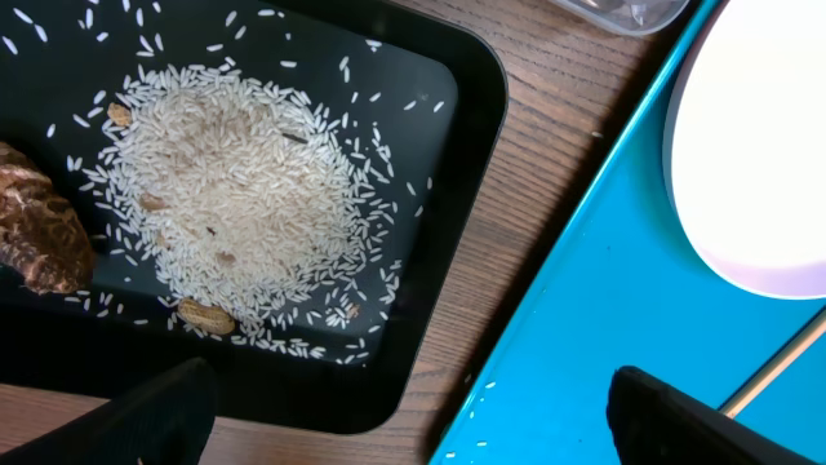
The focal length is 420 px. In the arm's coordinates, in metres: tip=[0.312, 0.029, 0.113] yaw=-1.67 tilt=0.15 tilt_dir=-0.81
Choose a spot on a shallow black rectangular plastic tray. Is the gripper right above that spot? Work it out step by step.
Shallow black rectangular plastic tray: at (72, 353)
Spot straight below the gripper: (389, 223)
Offset right in the image ≈ -0.152 m
Offset up in the image ≈ -0.058 m
Image right, in the arm's axes = (cos(yaw), sin(yaw)) = (cos(-1.67), sin(-1.67)) = (-0.099, -0.995)
Image up, in the arm's axes = (-sin(yaw), cos(yaw)) = (0.995, -0.099)
Move = offset right * image right + offset up * image up = -0.152 * (-0.099, -0.995) + (-0.058) * (0.995, -0.099) = (-0.043, 0.157) m
New position = tip + move = (0.312, 0.029) + (-0.043, 0.157) = (0.269, 0.186) m
Length of the move = sqrt((-0.043)^2 + 0.157^2) = 0.163 m
Lined up (within 0.02 m)? 0.163 >= 0.02, so no
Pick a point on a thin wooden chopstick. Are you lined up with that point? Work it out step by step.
Thin wooden chopstick: at (767, 379)
Spot straight below the gripper: (389, 223)
Offset right in the image ≈ 0.243 m
Offset up in the image ≈ -0.111 m
Image right, in the arm's axes = (cos(yaw), sin(yaw)) = (cos(-1.67), sin(-1.67)) = (-0.099, -0.995)
Image up, in the arm's axes = (-sin(yaw), cos(yaw)) = (0.995, -0.099)
Move = offset right * image right + offset up * image up = 0.243 * (-0.099, -0.995) + (-0.111) * (0.995, -0.099) = (-0.135, -0.231) m
New position = tip + move = (0.312, 0.029) + (-0.135, -0.231) = (0.177, -0.202) m
Length of the move = sqrt((-0.135)^2 + (-0.231)^2) = 0.268 m
Lined up (within 0.02 m)? 0.268 >= 0.02, so no
